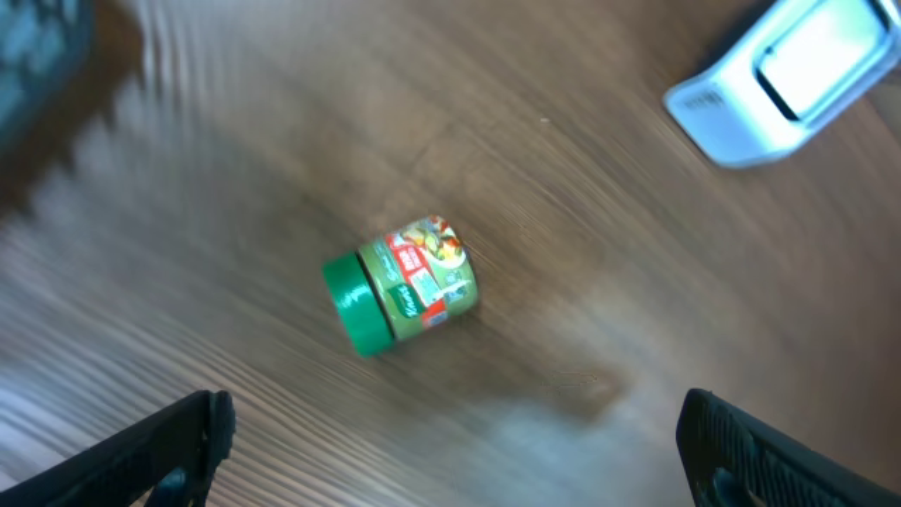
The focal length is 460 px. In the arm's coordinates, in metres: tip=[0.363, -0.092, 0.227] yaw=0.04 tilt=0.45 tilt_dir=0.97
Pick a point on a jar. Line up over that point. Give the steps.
Jar: pixel (401, 283)
Spot straight below the gripper: (364, 284)
Error right in the image: about 0.021 m
Error up in the image: about 0.000 m
Image right, in the arm's axes = (cos(yaw), sin(yaw)) = (cos(0.04), sin(0.04)) = (0.999, 0.040)
Image up, in the arm's axes = (-sin(yaw), cos(yaw)) = (-0.040, 0.999)
Move = error right * image right + error up * image up = 0.021 * (0.999, 0.040) + 0.000 * (-0.040, 0.999) = (0.021, 0.001) m
Goal = tip + move = (0.363, -0.092) + (0.021, 0.001) = (0.384, -0.091) m
Distance to move = sqrt(0.021^2 + 0.001^2) = 0.021 m
Lined up to begin with (within 0.02 m)? 0.021 >= 0.02, so no
